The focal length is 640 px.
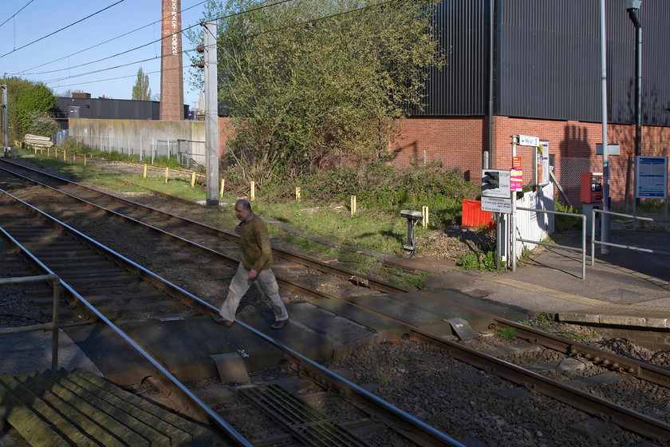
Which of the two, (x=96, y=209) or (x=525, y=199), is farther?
(x=96, y=209)

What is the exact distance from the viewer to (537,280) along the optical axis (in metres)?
12.6

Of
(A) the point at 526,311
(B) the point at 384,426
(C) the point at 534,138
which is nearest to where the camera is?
(B) the point at 384,426

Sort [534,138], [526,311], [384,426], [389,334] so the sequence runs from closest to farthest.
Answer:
[384,426], [389,334], [526,311], [534,138]

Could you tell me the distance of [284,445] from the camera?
5406mm

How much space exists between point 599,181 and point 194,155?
1330 inches

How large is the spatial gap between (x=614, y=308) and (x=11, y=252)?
1177 cm

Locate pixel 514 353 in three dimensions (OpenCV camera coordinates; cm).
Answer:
(233, 168, 827)

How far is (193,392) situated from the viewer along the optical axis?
639cm

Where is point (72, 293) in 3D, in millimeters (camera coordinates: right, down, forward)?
(-4005, 1063, 9719)

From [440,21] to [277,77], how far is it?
22.7 feet

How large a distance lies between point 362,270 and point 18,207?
1348cm

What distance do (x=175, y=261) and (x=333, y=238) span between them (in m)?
4.90

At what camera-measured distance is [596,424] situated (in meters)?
5.99

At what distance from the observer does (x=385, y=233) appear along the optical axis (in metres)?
17.1

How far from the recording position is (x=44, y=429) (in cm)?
480

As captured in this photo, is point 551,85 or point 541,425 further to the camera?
point 551,85

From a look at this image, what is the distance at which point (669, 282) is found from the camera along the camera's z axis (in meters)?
12.1

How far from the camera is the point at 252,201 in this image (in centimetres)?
2438

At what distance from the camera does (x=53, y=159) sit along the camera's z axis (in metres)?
46.0

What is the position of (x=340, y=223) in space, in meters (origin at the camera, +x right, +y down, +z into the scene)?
(0.15, -0.01, 19.05)

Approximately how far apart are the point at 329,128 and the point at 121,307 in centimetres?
1699

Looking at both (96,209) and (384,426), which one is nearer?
(384,426)
